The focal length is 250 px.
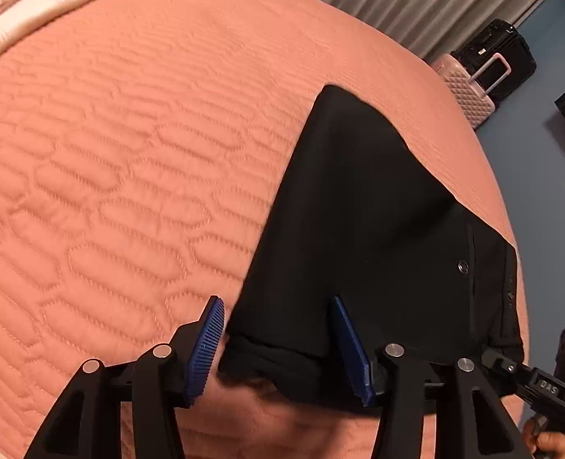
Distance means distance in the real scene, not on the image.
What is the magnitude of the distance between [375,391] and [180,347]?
0.220 feet

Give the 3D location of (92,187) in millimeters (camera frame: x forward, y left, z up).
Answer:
(121, 116, 27)

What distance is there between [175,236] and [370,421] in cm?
17.3

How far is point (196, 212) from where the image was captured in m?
0.145

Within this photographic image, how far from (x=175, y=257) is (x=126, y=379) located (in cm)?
7.6

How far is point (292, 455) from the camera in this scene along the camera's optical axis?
0.102 metres

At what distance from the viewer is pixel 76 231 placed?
0.356 feet

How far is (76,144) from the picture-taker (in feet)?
0.405

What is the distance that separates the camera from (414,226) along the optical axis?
0.652 ft

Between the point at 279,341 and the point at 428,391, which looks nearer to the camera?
the point at 428,391

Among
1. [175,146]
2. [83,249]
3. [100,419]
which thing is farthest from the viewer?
[175,146]

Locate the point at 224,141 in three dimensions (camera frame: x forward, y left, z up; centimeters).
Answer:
(17.5, 4.2, 6.5)

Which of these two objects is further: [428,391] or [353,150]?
[353,150]

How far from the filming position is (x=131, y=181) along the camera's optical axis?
13.5 cm

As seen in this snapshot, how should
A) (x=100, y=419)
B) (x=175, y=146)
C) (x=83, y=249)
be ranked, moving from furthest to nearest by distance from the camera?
(x=175, y=146) → (x=83, y=249) → (x=100, y=419)

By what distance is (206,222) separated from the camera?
145 mm

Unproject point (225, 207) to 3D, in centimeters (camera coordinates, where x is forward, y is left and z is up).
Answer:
(15.4, 3.5, 1.4)

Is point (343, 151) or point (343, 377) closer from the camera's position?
point (343, 377)

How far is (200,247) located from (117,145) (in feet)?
0.311

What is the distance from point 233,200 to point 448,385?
0.491 feet

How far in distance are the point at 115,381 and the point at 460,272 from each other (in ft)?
0.884

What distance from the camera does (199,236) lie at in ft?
0.457

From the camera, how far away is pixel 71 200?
0.113 meters
